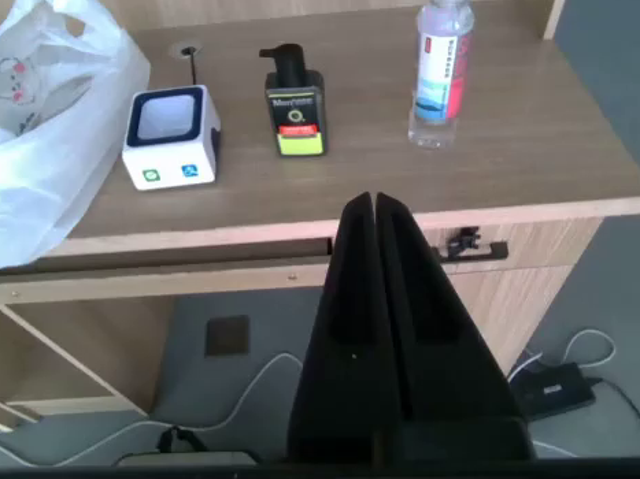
With 12 o'clock as straight ahead, which is closer to the direction of the white barcode scanner for a viewer at the camera looking where it looks: 9 o'clock or 3 o'clock?
Answer:
9 o'clock
Turn this picture upside down. Is the white barcode scanner then on the left or right of the dark pump bottle at 295,103?
Answer:
right
Which vertical rule-of-thirds line is the bag at 15,117 nearer to: right or left?
Answer:
left
Suppose a robot must pull the bag at 15,117, not push it, so it ends up further off-centre in the image. Which side of the bag at 15,117 should the gripper hold, right or left?
Answer:
left
